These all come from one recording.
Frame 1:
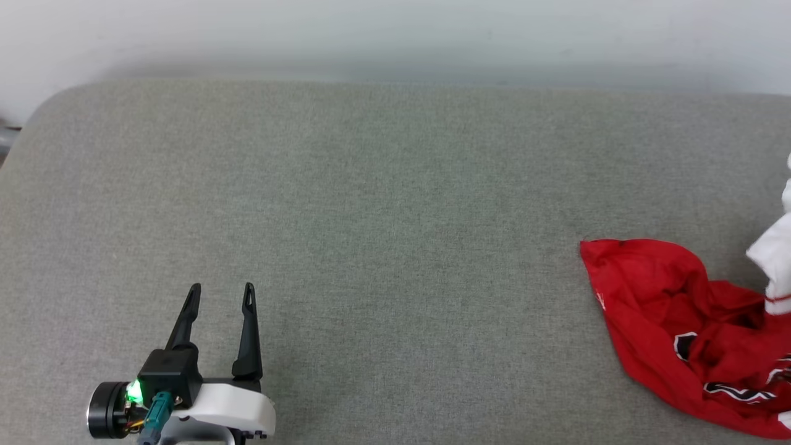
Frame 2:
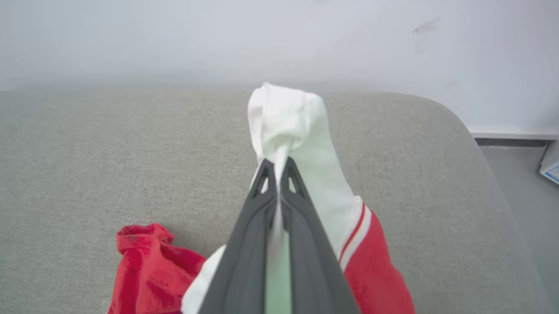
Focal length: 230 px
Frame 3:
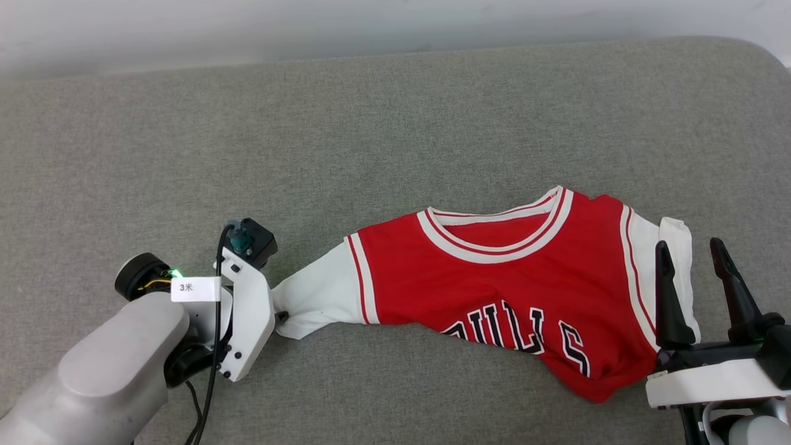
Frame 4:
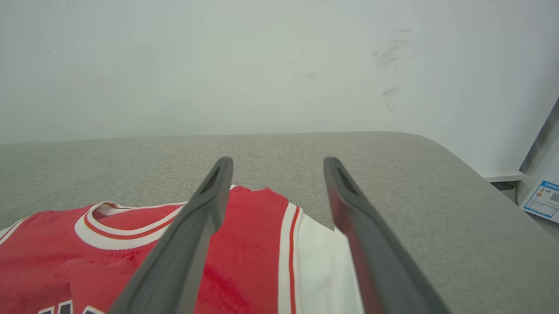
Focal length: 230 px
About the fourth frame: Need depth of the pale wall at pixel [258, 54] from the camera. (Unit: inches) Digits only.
21.2
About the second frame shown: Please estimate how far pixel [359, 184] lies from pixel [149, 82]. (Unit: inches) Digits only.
23.0
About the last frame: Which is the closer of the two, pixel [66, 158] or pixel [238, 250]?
pixel [238, 250]
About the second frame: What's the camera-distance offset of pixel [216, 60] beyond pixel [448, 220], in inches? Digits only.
11.0
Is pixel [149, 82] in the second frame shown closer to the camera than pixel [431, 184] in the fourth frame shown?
no
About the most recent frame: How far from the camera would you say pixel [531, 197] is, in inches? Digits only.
27.6
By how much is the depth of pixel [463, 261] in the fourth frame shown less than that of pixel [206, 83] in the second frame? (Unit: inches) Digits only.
14.6
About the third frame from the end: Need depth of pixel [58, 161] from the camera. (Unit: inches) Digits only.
11.6
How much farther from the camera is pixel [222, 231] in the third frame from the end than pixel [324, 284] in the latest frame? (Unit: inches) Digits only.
1.7
